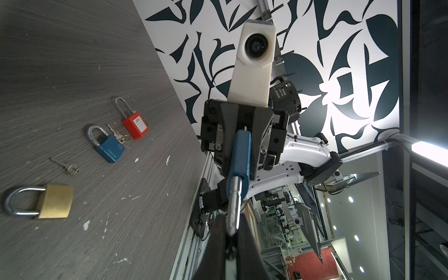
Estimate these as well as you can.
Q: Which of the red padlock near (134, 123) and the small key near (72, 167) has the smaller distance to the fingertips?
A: the small key
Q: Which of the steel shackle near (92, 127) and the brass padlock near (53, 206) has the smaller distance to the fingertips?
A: the brass padlock
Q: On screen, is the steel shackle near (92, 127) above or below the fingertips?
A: above
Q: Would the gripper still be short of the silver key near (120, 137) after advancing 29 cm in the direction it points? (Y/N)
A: N
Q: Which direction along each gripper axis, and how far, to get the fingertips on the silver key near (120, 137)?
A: 21.3 cm to the left, 5.7 cm down, 21.5 cm forward
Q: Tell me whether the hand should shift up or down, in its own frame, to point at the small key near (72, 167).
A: down
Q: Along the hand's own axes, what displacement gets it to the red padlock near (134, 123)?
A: 19.9 cm to the left, 4.2 cm down, 24.8 cm forward
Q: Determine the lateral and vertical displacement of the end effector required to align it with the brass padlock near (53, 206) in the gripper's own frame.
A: 20.1 cm to the left, 6.3 cm down
